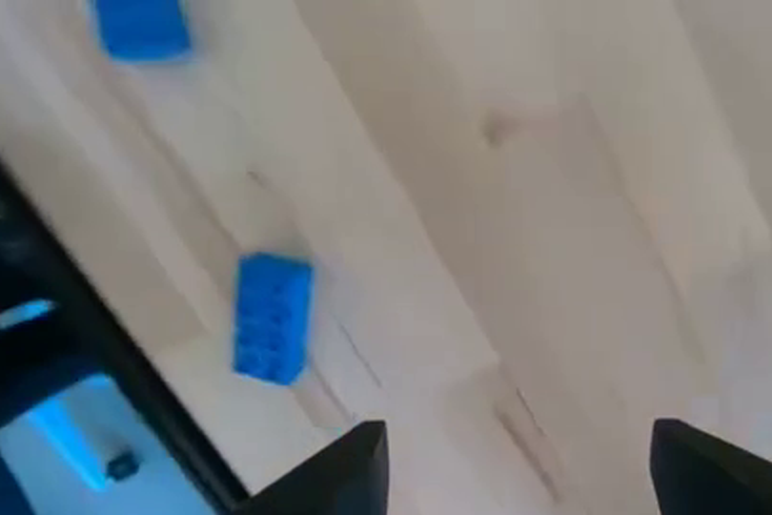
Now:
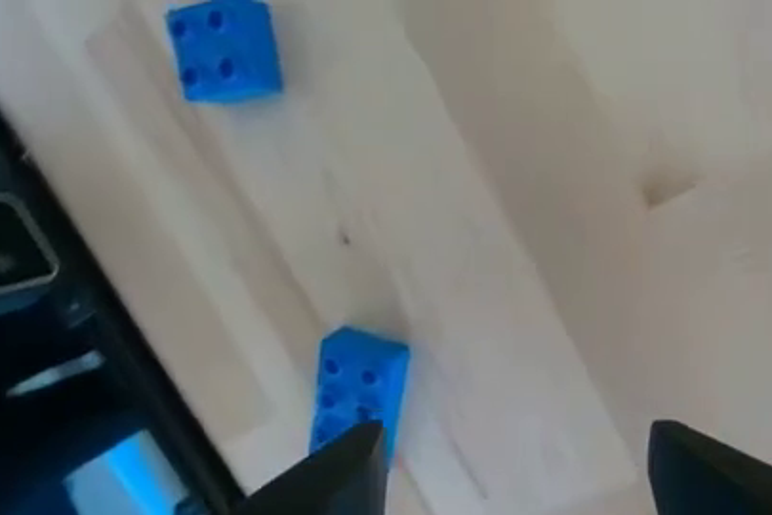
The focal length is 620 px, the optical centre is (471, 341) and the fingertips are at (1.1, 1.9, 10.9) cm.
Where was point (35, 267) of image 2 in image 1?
out of view
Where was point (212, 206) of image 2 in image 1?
[137, 153]
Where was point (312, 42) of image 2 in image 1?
[221, 22]
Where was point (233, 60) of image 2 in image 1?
[149, 27]
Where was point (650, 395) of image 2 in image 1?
[504, 297]
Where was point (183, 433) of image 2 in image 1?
[125, 353]
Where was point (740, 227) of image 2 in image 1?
[557, 161]
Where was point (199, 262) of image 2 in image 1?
[127, 200]
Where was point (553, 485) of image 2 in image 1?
[434, 373]
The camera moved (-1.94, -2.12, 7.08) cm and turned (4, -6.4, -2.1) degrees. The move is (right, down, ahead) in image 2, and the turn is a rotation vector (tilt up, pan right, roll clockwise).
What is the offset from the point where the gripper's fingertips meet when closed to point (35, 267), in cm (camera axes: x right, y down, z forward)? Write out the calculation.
Same point in image 1: out of view, so can't triangulate
Estimated depth ≈ 27.4 cm
Right of the camera ≈ -19.5 cm
Down from the camera ≈ -3.3 cm
Offset = (right, down, depth) - fingertips = (-19.5, -3.3, 27.4) - (1.1, 1.9, 10.9) = (-20.6, -5.2, 16.5) cm
Between the fingers? no
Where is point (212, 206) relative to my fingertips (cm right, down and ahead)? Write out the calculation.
Same point in image 1: (137, 153)
Lens distortion: small, but there's too little parallax to triangulate reliably
Estimated depth ≈ 27.0 cm
Right of the camera = (x - centre x) * depth / focal length = (212 - 471) * 27.0 / 620 = -11.3 cm
Down from the camera = (y - centre y) * depth / focal length = (206 - 341) * 27.0 / 620 = -5.9 cm
Offset = (right, down, depth) - fingertips = (-11.3, -5.9, 27.0) - (1.1, 1.9, 10.9) = (-12.4, -7.8, 16.1) cm
Between the fingers? no
